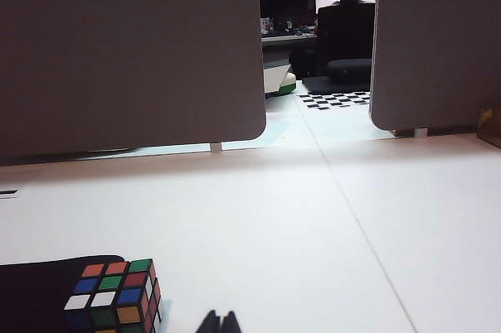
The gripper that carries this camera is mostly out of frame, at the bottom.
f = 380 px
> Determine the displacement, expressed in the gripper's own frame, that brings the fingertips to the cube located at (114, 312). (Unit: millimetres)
Shift 99 mm left, 146 mm down and 123 mm forward.
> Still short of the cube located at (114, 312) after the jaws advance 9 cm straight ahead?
Yes.
